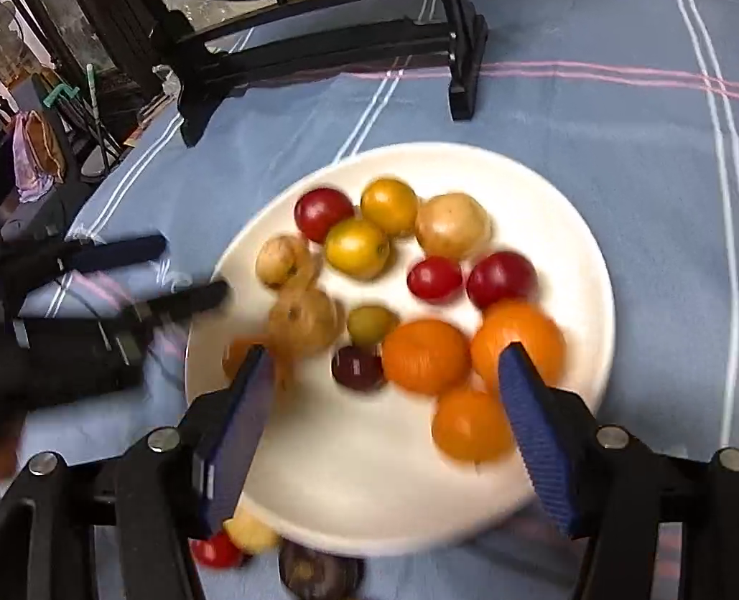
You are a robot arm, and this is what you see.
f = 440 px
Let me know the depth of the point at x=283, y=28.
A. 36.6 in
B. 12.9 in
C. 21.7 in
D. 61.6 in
C
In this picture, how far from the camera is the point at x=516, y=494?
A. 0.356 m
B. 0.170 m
B
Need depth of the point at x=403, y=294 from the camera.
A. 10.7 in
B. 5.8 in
A
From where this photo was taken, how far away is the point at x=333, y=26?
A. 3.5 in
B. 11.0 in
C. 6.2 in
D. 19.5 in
D
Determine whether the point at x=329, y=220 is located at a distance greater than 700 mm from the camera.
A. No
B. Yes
A
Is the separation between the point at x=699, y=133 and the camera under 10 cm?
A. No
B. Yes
A
